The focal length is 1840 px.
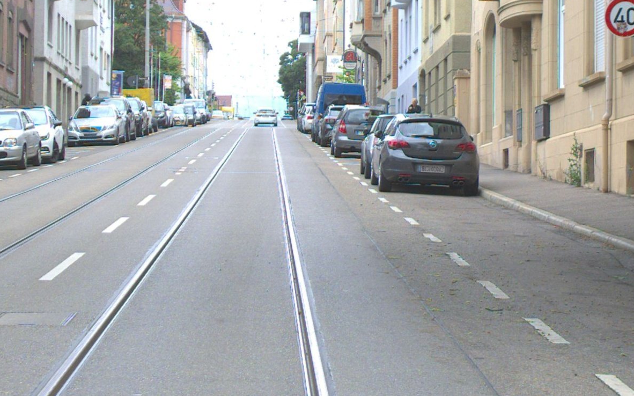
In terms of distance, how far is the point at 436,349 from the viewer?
12.0 meters

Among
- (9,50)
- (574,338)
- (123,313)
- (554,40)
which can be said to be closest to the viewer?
(574,338)

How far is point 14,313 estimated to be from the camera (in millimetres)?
13592

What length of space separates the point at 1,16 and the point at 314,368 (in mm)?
53781

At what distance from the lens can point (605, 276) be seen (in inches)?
697

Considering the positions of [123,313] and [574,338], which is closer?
[574,338]

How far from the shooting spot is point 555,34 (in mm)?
37382

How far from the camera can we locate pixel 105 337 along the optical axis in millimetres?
12279

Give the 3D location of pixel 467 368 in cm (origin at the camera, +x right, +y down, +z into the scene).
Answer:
(91, 102, 1116)

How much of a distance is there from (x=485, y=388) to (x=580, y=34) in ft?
87.0

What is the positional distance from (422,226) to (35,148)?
65.8ft

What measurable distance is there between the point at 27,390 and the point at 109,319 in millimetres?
3448

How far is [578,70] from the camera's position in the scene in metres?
36.3

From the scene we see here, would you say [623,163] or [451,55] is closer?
[623,163]

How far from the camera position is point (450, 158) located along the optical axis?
32933mm

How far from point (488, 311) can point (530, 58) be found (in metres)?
26.3

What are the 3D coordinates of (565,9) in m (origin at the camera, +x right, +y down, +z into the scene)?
(4.93, -3.71, 36.53)

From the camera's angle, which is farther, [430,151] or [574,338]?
[430,151]

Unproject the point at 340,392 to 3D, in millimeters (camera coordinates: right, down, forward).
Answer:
(132, 1071, 10231)

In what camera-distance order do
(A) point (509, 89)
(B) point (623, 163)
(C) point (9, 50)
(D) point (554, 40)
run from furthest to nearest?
(C) point (9, 50)
(A) point (509, 89)
(D) point (554, 40)
(B) point (623, 163)

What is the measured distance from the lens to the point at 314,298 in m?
15.3

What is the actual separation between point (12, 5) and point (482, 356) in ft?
177

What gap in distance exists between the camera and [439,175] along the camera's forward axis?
108 feet
